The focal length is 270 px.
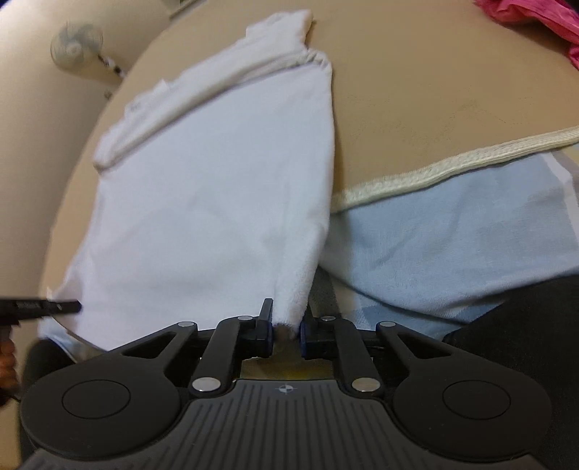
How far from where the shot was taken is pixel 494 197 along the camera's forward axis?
156 mm

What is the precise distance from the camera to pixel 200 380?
0.06 m

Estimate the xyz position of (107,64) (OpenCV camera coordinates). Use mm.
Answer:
(-1422, -1410, 1387)

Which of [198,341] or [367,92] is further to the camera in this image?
[367,92]

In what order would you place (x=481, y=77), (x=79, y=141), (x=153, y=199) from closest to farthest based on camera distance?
(x=481, y=77), (x=153, y=199), (x=79, y=141)

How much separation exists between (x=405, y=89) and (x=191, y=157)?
10.05 inches

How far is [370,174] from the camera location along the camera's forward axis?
0.21 meters

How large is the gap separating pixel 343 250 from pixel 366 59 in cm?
25.2

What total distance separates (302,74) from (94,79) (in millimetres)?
2241

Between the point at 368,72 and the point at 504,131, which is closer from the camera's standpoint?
the point at 504,131

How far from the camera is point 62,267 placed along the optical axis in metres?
0.37

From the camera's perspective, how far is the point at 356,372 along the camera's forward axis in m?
0.06

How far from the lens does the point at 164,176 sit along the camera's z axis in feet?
1.01

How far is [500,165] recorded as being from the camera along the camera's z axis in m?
0.16

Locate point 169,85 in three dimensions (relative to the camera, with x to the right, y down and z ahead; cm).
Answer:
(-22.7, -30.0, 41.0)

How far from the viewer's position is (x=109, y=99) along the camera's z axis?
160.2cm

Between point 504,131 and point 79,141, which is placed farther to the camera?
point 79,141

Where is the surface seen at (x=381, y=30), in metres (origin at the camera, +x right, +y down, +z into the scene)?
(0.134, -0.310, 0.283)

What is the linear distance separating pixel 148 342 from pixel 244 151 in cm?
22.9

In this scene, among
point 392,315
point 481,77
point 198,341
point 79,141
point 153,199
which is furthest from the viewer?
point 79,141

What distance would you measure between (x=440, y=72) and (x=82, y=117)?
7.181 feet

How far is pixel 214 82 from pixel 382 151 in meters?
0.27

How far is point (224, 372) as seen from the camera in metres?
0.06
